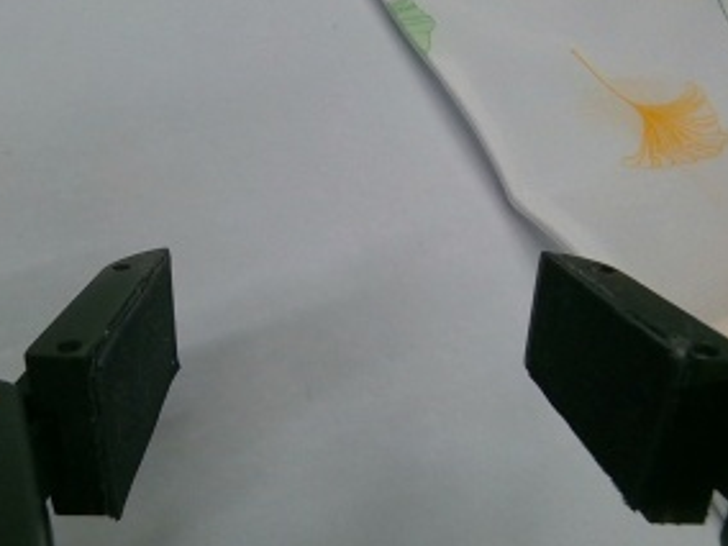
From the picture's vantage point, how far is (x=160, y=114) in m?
0.161

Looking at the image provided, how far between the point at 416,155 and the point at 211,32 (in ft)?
0.259

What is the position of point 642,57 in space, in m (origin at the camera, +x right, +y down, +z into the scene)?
(0.106, -0.083, 0.229)

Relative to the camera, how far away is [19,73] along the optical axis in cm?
15.4

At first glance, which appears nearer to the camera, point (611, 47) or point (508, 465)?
point (508, 465)

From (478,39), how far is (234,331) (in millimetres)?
143

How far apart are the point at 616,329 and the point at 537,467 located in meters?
0.078

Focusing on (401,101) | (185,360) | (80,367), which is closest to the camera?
(80,367)

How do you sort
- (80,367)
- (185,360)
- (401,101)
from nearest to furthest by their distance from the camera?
(80,367)
(185,360)
(401,101)

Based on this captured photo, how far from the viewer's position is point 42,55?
159 mm

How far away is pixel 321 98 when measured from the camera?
179 millimetres

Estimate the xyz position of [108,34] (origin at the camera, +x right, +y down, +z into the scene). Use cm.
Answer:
(-8.1, -7.6, 16.9)

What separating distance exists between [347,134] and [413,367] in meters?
0.076

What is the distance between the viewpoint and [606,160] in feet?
0.657

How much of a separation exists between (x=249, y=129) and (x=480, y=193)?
74mm

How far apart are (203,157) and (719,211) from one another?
0.173 meters

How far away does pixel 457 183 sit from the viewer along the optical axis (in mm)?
179

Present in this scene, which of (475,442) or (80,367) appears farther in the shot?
(475,442)

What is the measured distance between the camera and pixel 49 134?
0.489ft

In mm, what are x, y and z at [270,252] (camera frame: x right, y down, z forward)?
(-26, -6, 151)

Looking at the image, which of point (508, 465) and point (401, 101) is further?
point (401, 101)

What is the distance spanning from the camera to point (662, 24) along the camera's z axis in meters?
0.243

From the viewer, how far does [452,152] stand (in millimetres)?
184
